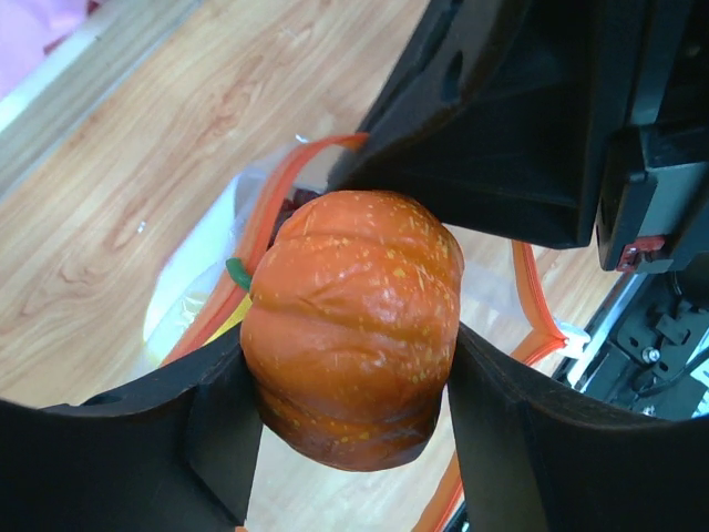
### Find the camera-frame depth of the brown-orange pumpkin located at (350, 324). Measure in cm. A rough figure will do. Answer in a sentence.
The depth at the brown-orange pumpkin located at (350, 324) is 10 centimeters.

